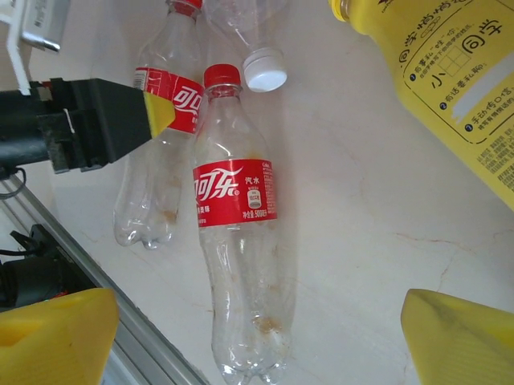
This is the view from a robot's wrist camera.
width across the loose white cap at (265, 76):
3 centimetres
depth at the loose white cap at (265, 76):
23 centimetres
